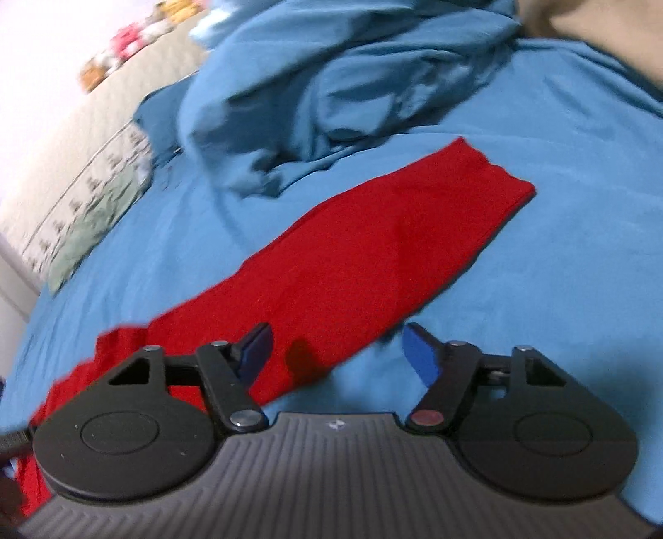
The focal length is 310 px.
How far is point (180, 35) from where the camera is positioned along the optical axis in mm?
985

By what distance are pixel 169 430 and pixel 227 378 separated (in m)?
0.03

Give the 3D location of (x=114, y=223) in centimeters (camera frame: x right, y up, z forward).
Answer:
(-76.1, 13.7, 84.1)

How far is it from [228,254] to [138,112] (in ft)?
4.03

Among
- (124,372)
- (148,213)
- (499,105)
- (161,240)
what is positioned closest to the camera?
(124,372)

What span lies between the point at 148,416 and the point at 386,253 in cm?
15.0

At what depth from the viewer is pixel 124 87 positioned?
3.166 ft

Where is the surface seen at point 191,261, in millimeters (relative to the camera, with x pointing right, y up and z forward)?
(-156, 3, 302)

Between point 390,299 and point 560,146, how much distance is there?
164mm

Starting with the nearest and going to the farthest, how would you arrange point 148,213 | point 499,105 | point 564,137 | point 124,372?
point 124,372 → point 564,137 → point 499,105 → point 148,213

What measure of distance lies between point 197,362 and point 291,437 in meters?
0.04

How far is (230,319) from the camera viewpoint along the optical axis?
204 millimetres

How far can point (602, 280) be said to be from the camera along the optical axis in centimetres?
10.1

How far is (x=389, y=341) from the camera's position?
14.5 centimetres

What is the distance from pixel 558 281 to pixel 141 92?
1.53 meters

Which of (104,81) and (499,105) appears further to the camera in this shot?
(104,81)

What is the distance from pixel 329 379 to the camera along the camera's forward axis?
0.478 ft

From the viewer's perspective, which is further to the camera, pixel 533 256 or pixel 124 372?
pixel 533 256

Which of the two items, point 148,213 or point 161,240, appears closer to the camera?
point 161,240

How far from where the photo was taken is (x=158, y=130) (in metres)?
1.00

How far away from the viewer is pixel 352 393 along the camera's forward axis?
13.5 cm

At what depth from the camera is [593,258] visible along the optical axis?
10.8 centimetres

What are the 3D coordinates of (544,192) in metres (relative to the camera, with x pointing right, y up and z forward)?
(0.121, 0.042, 0.147)
